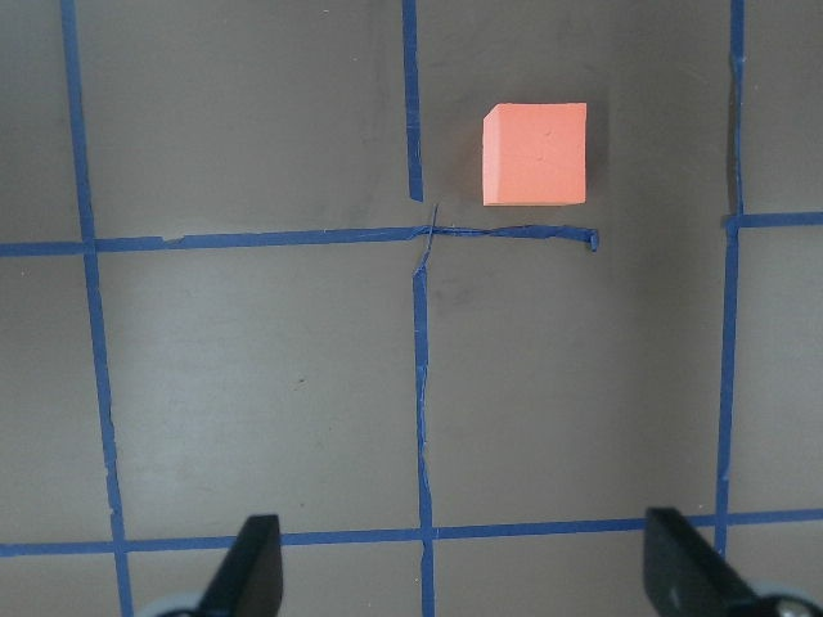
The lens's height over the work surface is 45.2cm.
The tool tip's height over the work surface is 30.2cm.
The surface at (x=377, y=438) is 0.0cm above the work surface.
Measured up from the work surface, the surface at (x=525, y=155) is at 6.0cm.
